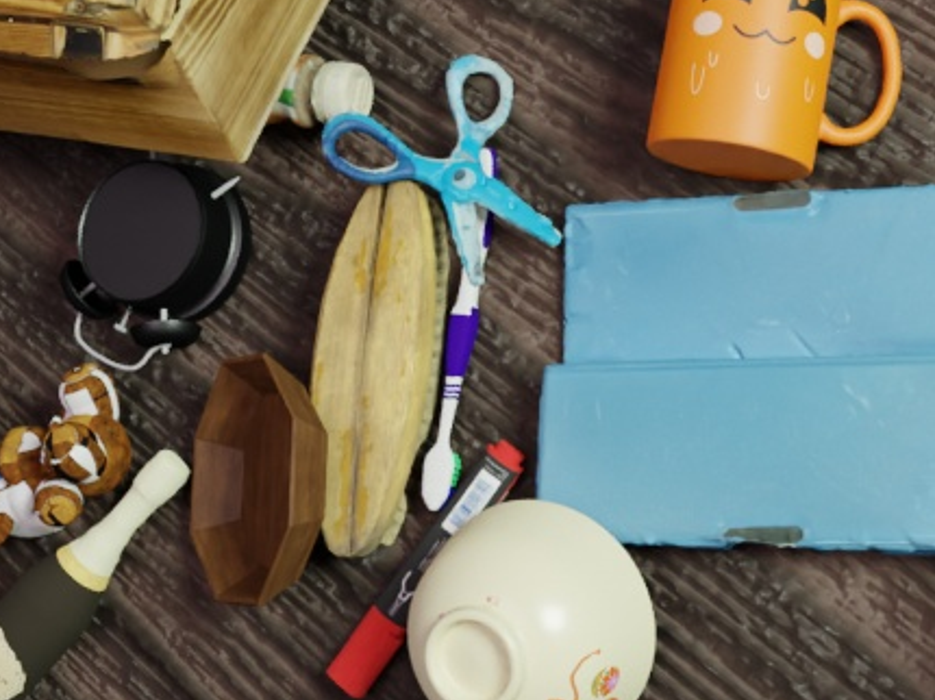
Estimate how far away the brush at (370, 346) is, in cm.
100.5
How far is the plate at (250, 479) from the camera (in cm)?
100.1
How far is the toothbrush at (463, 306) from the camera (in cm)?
100.5
